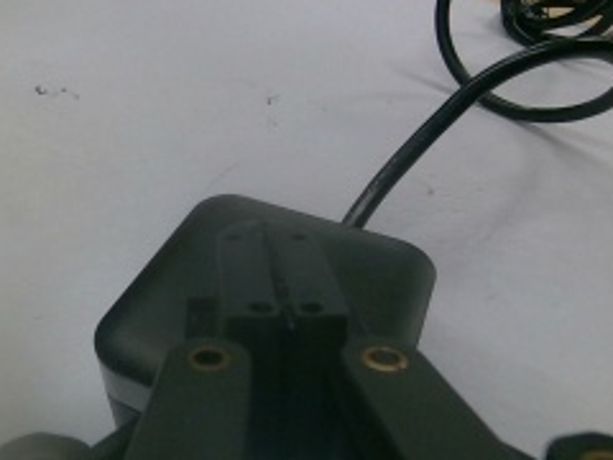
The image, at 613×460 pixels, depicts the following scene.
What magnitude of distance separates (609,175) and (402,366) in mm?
232

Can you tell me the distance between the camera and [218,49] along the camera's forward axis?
0.346 metres

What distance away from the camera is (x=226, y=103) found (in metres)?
0.295

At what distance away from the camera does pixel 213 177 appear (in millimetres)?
245

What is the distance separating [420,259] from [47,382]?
4.58 inches

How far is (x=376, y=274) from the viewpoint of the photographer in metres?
0.106

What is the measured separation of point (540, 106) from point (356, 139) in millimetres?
108

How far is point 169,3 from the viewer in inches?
15.76

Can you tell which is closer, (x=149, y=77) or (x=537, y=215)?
(x=537, y=215)

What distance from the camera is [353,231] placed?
0.122m

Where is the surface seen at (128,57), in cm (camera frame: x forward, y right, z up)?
(33.2, -11.0, 10.7)

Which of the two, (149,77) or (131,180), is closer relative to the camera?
(131,180)

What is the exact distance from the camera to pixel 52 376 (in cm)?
16.1

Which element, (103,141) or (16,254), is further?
(103,141)

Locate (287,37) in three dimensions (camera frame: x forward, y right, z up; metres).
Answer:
(0.365, -0.013, 0.125)

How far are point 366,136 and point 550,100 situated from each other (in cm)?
11.1

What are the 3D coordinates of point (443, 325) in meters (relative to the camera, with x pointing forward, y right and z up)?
(0.193, 0.044, -0.032)

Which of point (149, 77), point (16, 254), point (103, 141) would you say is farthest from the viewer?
point (149, 77)

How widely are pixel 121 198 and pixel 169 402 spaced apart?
0.597 ft

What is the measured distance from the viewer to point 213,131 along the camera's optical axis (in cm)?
27.3

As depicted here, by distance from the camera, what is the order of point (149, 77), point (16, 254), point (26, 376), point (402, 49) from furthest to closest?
point (402, 49), point (149, 77), point (16, 254), point (26, 376)

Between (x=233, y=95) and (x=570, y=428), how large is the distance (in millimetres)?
217

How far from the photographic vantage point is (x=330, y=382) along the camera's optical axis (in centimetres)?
7.7
